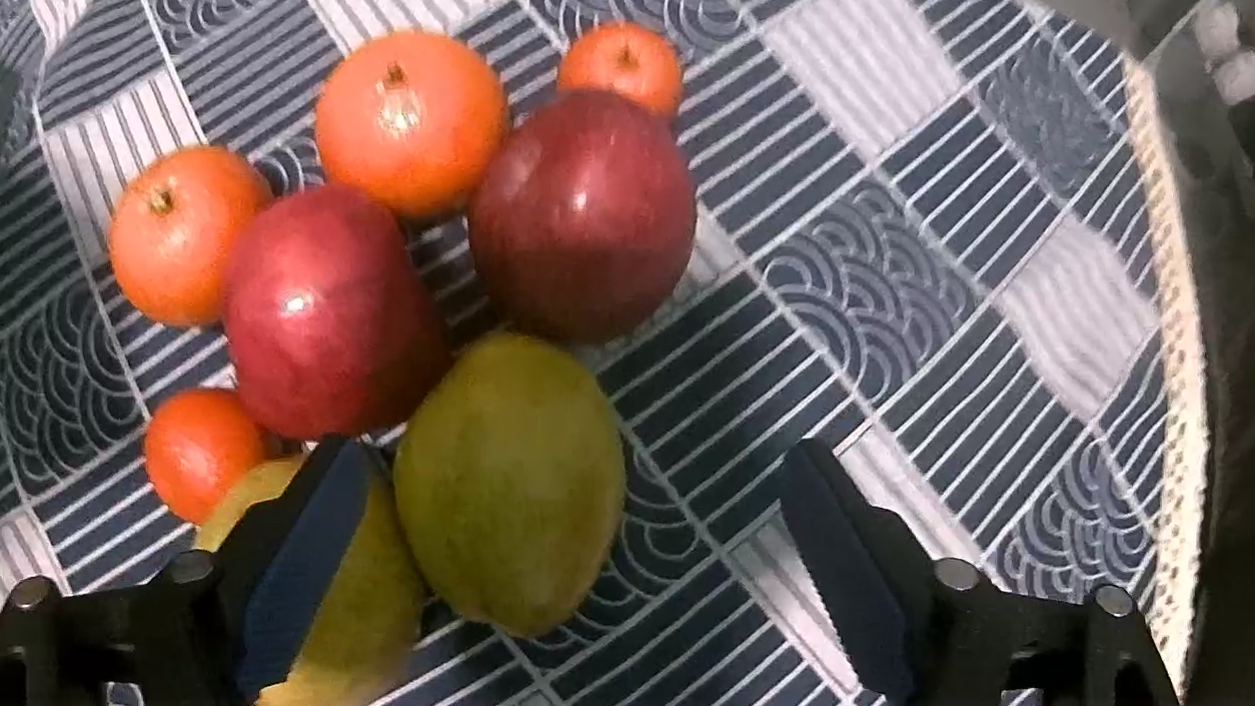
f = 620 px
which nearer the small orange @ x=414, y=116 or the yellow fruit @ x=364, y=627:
The yellow fruit
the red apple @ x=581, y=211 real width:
6.5 cm
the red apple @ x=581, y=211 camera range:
16.3 cm
